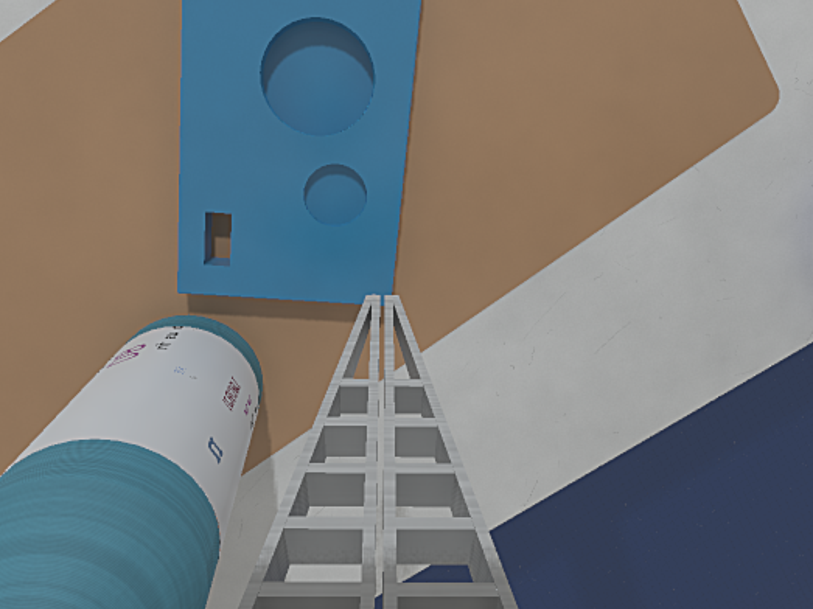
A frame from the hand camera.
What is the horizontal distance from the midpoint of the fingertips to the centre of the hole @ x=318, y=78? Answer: 5.9 cm
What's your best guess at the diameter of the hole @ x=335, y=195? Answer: 2.7 cm
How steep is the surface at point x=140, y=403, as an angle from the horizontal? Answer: 90 deg
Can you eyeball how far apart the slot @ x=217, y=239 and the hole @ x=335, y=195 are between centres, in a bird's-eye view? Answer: 5.2 cm
